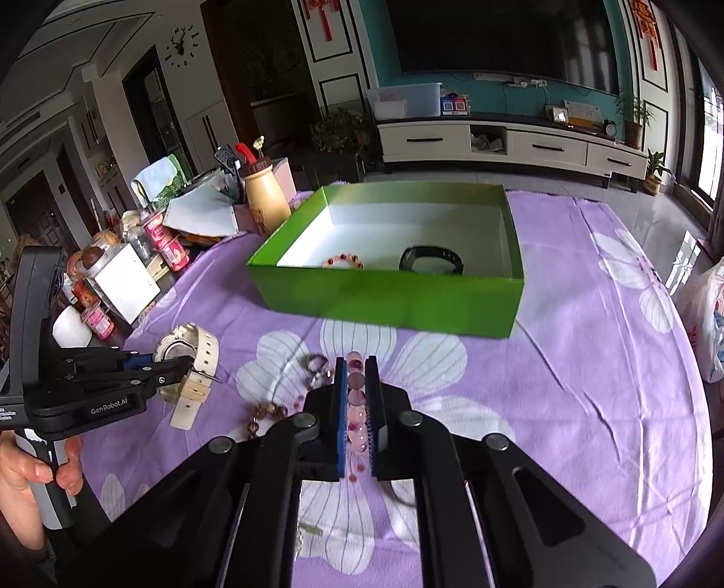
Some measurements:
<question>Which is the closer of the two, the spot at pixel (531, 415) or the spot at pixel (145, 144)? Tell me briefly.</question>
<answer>That would be the spot at pixel (531, 415).</answer>
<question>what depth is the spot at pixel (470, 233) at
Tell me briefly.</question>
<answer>Somewhere near 0.366 metres.</answer>
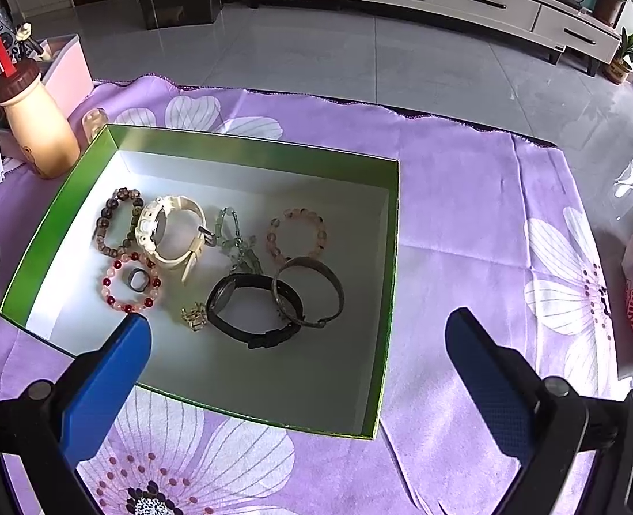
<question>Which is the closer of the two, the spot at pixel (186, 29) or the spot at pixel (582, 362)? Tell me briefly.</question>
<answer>That would be the spot at pixel (582, 362).</answer>
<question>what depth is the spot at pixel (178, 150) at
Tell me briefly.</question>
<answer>Somewhere near 0.296 metres.</answer>
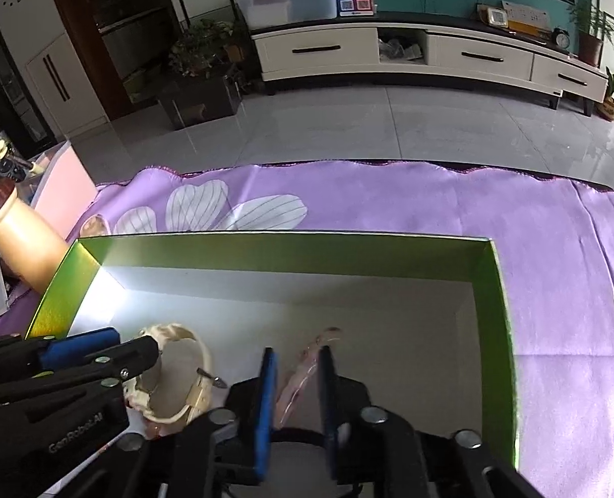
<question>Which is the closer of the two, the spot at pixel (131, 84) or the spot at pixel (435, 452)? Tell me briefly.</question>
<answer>That would be the spot at pixel (435, 452).</answer>
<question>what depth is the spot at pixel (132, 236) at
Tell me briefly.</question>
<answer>Somewhere near 0.177 metres.</answer>
